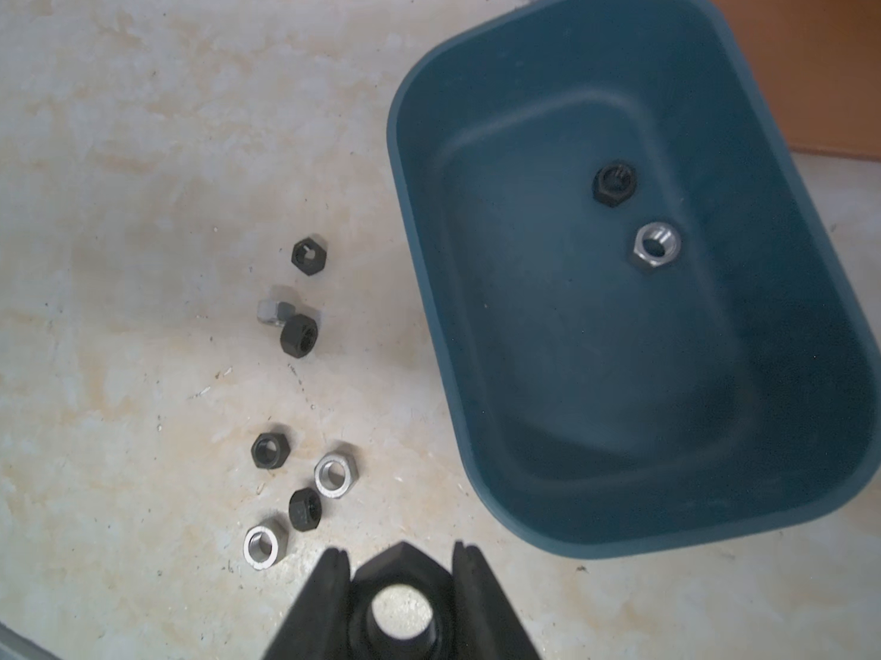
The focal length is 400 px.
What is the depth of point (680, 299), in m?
0.222
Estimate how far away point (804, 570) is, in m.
0.194
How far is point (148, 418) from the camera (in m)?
0.288
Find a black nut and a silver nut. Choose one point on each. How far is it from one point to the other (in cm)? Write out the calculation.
Black nut: at (305, 507), depth ≈ 23.4 cm
Silver nut: at (265, 539), depth ≈ 25.3 cm
Gap in the image plane ≈ 4.0 cm
Depth gap = 25.3 - 23.4 = 1.9 cm
Total distance = √(gap in the image plane² + depth gap²) = √(4.0² + 1.9²) = 4.4 cm
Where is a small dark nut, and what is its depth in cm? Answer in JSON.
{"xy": [301, 331], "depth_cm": 24.9}
